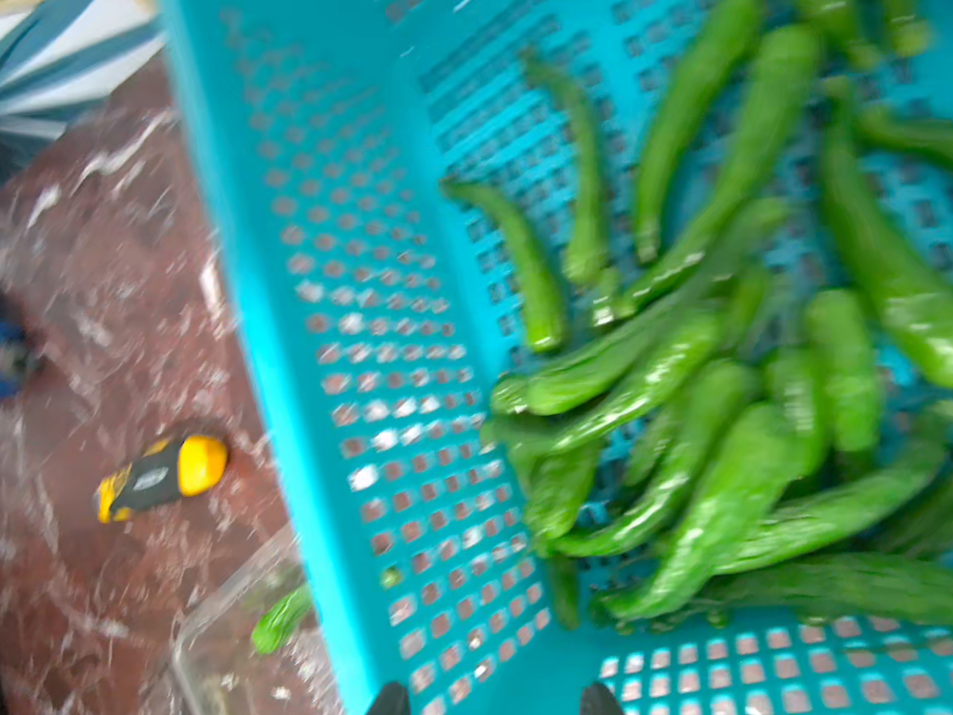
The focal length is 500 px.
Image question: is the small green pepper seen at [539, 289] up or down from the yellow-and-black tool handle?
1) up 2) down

1

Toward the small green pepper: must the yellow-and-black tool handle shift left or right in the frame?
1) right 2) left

1

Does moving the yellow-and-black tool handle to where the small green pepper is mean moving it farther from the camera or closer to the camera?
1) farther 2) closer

2

